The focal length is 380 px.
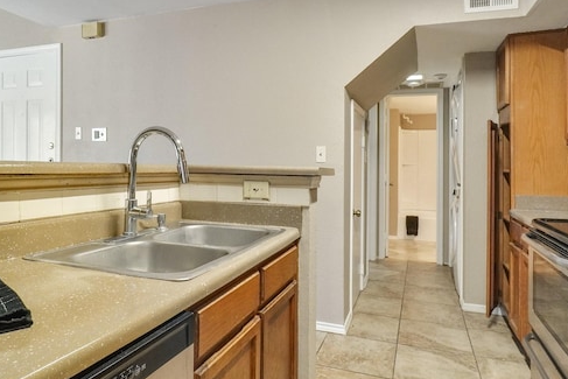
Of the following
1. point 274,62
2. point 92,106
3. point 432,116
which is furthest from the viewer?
point 432,116

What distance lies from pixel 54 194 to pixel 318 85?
1994 mm

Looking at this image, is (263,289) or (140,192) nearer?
(263,289)

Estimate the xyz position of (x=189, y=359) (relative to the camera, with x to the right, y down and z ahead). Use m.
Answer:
(-0.21, 0.38, 0.86)

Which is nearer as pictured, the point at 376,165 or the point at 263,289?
the point at 263,289

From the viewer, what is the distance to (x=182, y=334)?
2.72 feet

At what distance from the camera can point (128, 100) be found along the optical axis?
3.26 meters

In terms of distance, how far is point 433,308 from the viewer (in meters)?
3.21

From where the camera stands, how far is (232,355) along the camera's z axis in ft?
3.54

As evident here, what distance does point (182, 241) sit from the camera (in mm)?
1581

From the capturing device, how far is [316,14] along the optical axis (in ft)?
8.89

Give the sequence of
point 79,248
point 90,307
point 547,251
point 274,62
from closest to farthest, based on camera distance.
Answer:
point 90,307
point 79,248
point 547,251
point 274,62

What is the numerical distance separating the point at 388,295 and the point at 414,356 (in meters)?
1.10

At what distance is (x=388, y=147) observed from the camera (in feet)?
16.9

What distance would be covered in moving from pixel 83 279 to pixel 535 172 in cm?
279

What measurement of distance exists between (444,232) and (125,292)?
171 inches

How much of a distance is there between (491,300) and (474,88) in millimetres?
1629

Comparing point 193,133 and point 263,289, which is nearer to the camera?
point 263,289

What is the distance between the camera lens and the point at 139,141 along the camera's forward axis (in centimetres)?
133

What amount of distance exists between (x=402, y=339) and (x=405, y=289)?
110cm

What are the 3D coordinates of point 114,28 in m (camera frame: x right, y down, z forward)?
(-1.49, -1.42, 3.26)

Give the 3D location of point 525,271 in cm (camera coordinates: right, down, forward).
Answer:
(141, 47, 234)

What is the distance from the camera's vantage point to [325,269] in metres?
2.75
